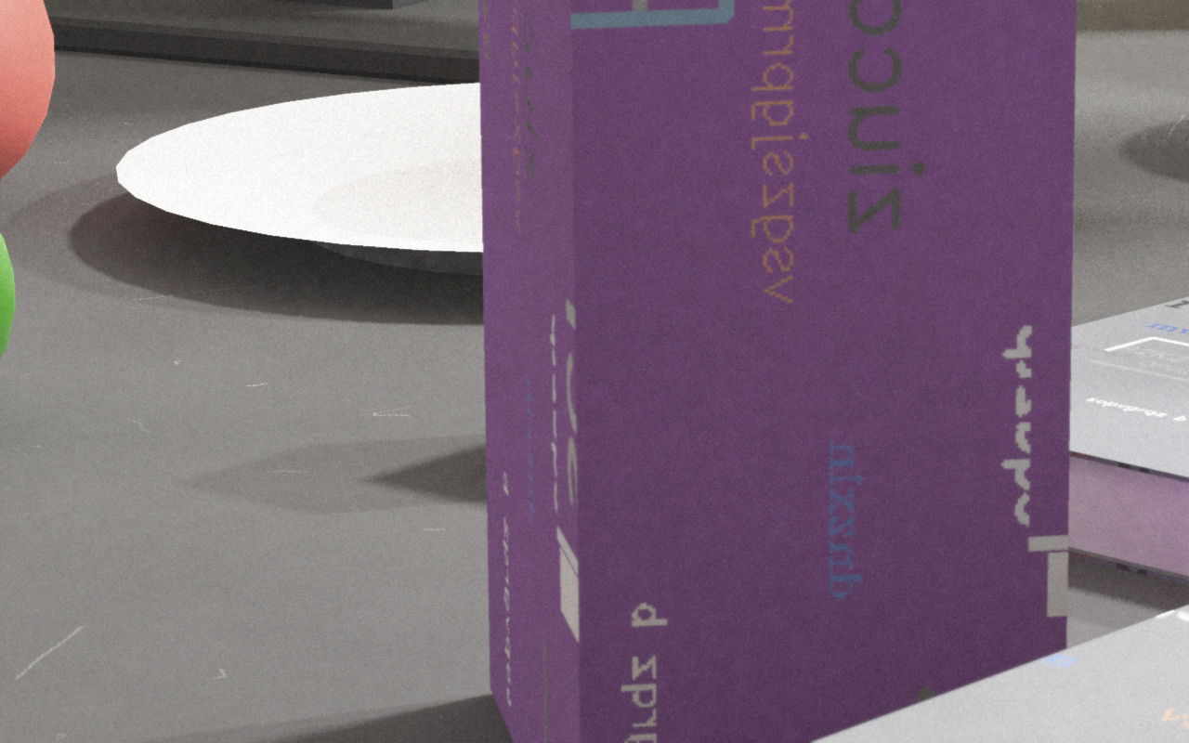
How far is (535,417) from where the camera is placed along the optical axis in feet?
2.01

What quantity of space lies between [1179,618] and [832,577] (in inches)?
3.16

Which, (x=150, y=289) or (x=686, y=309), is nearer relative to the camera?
(x=686, y=309)

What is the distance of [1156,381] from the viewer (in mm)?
794

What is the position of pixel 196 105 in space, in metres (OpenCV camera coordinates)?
(-0.108, -0.072, 1.187)

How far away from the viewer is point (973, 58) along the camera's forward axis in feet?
1.88

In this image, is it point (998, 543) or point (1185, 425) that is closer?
point (998, 543)

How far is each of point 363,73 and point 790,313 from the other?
0.66 m

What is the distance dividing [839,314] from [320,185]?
0.49 metres

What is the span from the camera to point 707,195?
1.872ft

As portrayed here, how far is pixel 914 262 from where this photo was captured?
0.58 meters

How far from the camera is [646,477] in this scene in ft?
1.90

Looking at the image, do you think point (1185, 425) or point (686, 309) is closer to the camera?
point (686, 309)

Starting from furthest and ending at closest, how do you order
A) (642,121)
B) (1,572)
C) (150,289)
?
(150,289)
(1,572)
(642,121)

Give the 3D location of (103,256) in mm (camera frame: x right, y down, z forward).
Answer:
(-112, -26, 998)

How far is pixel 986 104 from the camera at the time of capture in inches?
22.59

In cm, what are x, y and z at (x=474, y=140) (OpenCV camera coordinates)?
(-3.0, -5.8, 109.4)

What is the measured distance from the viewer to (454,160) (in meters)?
1.08

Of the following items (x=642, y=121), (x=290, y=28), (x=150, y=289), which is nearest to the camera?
(x=642, y=121)

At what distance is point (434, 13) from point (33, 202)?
0.24 m

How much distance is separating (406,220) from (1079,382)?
0.26 m

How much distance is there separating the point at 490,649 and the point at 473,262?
0.30 m

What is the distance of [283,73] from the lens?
4.051 feet
